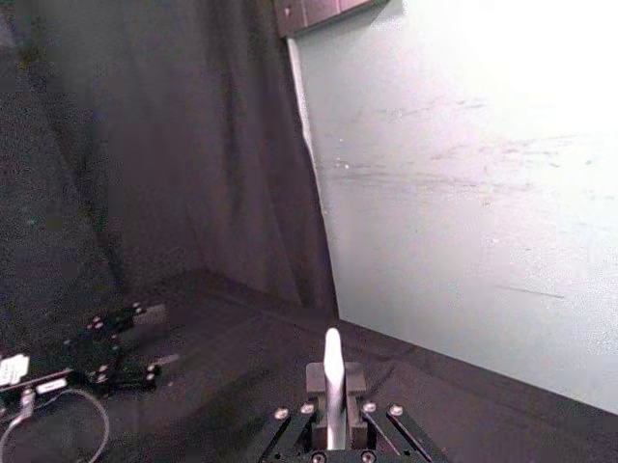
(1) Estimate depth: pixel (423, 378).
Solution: 16.9 inches.
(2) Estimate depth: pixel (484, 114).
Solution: 24.8 inches.
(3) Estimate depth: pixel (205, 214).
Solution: 35.0 inches.
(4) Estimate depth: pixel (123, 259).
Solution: 32.3 inches.
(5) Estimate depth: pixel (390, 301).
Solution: 35.8 inches.
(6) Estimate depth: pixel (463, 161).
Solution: 26.8 inches.
